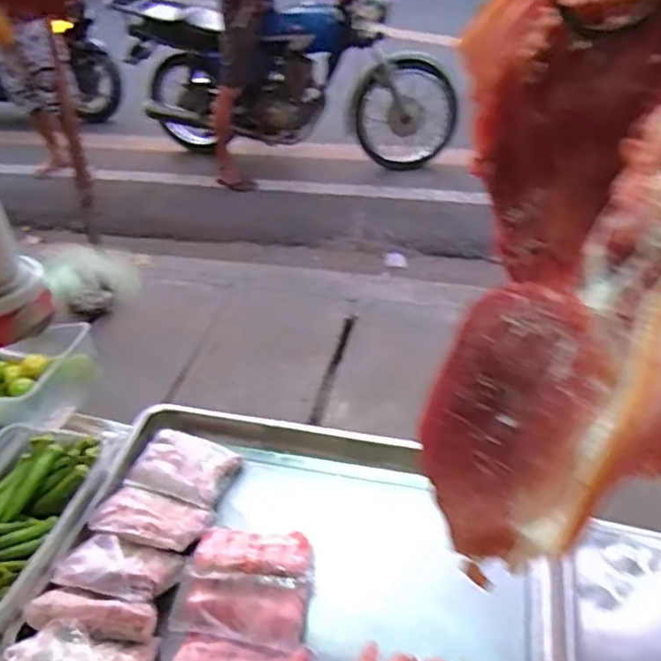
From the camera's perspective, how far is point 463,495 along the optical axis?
0.934 ft

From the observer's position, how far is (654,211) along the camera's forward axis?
24.6cm

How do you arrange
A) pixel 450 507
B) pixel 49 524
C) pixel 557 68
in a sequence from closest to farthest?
pixel 450 507 → pixel 557 68 → pixel 49 524

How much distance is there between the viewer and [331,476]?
889 mm

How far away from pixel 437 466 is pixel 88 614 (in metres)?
0.50

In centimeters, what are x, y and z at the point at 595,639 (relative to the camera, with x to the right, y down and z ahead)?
(28.2, 32.9, 67.9)

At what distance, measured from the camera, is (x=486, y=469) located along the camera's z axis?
0.908 ft

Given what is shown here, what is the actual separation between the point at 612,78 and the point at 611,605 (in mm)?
592

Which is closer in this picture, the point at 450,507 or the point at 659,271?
the point at 659,271

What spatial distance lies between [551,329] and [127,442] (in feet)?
2.36

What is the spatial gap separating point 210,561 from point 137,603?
0.09 metres

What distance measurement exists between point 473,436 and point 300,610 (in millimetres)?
489

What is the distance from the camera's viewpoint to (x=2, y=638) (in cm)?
65.7

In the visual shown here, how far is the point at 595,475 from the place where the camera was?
0.24 metres

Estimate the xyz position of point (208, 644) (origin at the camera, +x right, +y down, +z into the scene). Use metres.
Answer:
(-0.127, 0.326, 0.641)

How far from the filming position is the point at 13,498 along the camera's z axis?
76.5cm

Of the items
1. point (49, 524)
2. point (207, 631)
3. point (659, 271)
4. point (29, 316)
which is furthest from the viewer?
point (49, 524)

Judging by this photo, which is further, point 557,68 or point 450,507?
point 557,68

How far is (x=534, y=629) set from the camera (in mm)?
675

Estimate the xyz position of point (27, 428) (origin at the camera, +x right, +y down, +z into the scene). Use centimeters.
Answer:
(-41.4, 13.5, 84.4)

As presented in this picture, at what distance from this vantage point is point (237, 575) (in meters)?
0.67

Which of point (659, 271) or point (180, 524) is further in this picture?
point (180, 524)

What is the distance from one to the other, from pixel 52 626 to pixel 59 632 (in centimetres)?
1.0
